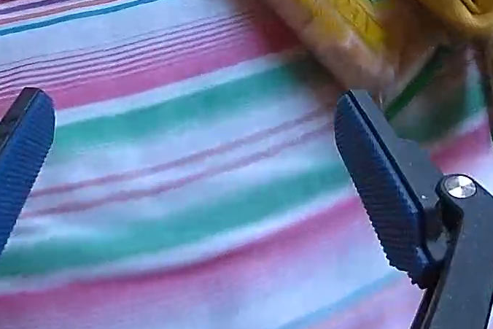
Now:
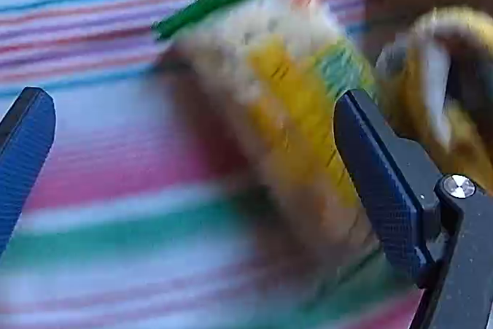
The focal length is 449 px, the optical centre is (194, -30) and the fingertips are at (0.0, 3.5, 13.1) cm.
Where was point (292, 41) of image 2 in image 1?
out of view
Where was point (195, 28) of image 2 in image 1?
out of view
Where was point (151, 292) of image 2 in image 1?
[238, 145]
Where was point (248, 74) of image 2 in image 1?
out of view
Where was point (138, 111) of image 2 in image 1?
[209, 10]
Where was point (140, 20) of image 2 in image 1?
out of view
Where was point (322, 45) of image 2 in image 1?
out of view
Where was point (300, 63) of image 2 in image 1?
out of view
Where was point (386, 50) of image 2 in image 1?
out of view
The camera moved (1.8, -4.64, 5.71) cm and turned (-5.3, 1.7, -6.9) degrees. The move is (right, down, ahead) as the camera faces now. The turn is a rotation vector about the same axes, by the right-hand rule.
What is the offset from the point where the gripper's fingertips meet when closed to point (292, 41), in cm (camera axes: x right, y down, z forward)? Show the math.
Match in image 1: out of view, so can't triangulate
Depth by eye ≈ 14.1 cm
Right of the camera = (x − centre x) × depth ÷ focal length = (292 − 194) × 14.1 ÷ 449 = 3.1 cm
Down from the camera = (y − centre y) × depth ÷ focal length = (41 − (-30)) × 14.1 ÷ 449 = 2.2 cm
Offset = (right, down, depth) − fingertips = (3.1, 2.2, 14.1) − (0.0, 3.5, 13.1) = (3.1, -1.3, 1.0) cm
Between the fingers? maybe
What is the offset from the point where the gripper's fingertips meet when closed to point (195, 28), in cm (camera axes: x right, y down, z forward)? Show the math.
Match in image 1: out of view, so can't triangulate
Depth by eye ≈ 14.5 cm
Right of the camera = (x − centre x) × depth ÷ focal length = (195 − 194) × 14.5 ÷ 449 = 0.0 cm
Down from the camera = (y − centre y) × depth ÷ focal length = (28 − (-30)) × 14.5 ÷ 449 = 1.9 cm
Offset = (right, down, depth) − fingertips = (0.0, 1.9, 14.5) − (0.0, 3.5, 13.1) = (0.0, -1.6, 1.4) cm
Between the fingers? no
